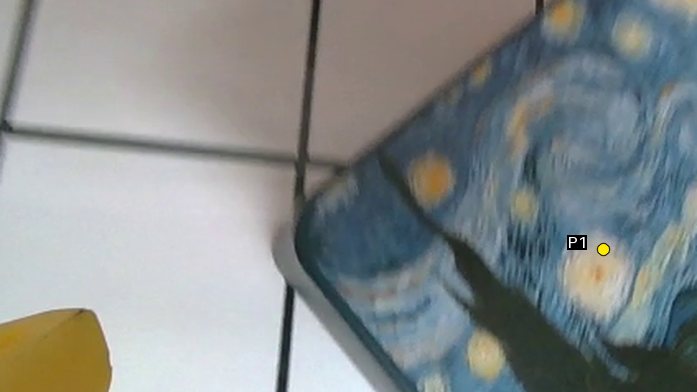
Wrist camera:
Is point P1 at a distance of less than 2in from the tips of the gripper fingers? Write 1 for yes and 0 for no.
0
